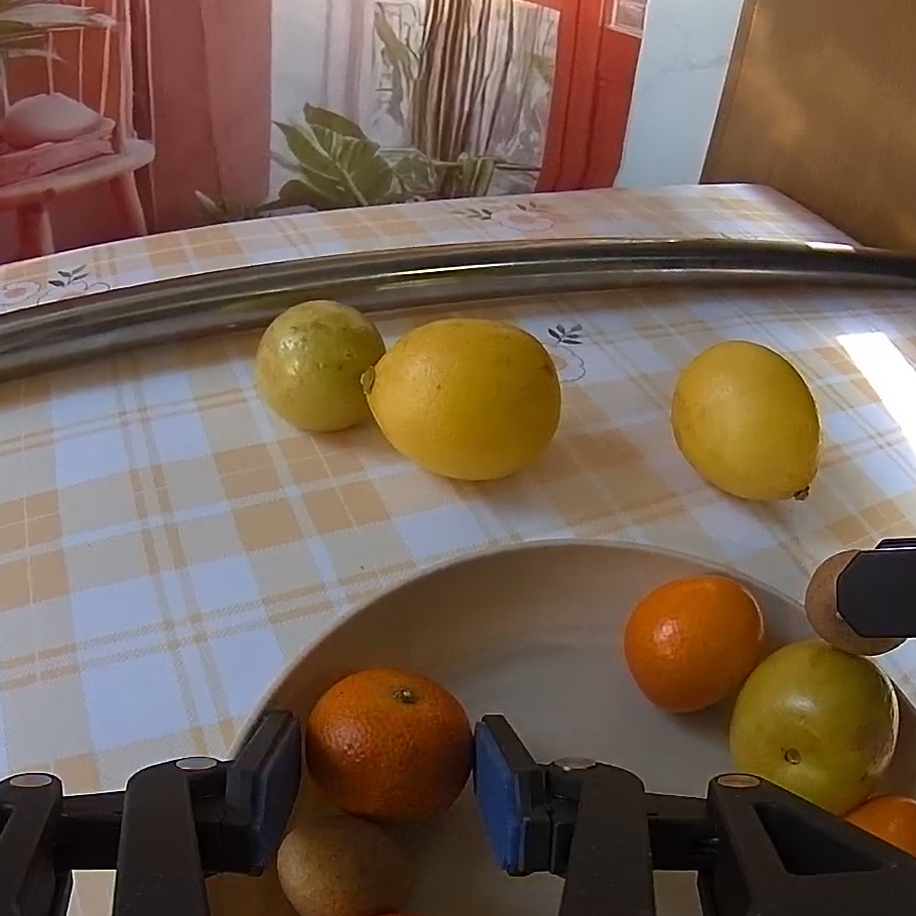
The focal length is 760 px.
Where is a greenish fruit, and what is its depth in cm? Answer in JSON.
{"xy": [319, 365], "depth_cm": 25.1}
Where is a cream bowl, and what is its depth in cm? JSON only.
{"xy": [498, 597], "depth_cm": 20.2}
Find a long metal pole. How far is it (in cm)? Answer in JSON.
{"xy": [290, 278], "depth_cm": 30.4}
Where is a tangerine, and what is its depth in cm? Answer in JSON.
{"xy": [385, 728], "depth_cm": 15.2}
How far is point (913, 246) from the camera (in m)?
0.54
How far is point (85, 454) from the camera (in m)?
0.26
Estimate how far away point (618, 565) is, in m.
0.21
